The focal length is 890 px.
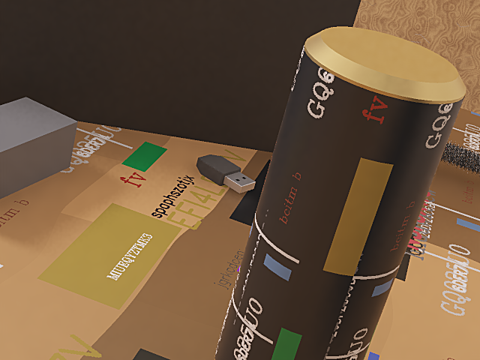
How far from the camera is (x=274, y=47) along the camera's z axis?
1.626 feet

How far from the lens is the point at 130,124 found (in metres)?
0.51

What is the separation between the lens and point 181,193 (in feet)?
1.49

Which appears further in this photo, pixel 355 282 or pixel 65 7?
pixel 65 7

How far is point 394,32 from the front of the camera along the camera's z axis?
98.9cm

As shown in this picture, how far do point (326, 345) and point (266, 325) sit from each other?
0.070 ft

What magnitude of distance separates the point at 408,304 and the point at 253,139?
15.2cm

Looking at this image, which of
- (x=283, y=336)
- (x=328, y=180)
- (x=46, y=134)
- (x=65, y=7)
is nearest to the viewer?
(x=328, y=180)

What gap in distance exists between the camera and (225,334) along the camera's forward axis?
32.4cm

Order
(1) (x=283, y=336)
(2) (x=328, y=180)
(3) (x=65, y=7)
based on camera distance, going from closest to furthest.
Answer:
(2) (x=328, y=180) < (1) (x=283, y=336) < (3) (x=65, y=7)

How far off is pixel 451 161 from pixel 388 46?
28.2 centimetres

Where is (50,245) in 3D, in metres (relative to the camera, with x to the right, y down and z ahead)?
(-0.081, 0.028, 0.384)

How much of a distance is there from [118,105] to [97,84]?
0.66 inches

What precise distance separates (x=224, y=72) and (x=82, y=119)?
3.30 inches

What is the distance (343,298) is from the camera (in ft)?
0.96

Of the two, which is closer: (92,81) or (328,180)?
(328,180)

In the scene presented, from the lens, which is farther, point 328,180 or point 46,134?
point 46,134

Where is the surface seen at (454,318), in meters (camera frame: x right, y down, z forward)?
(0.099, 0.064, 0.412)

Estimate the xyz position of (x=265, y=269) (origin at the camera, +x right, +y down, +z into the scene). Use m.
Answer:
(0.009, 0.030, 0.299)

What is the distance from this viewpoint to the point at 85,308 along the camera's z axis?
351mm

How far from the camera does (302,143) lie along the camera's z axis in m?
0.28

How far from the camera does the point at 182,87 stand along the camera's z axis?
1.638ft

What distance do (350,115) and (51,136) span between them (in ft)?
0.65
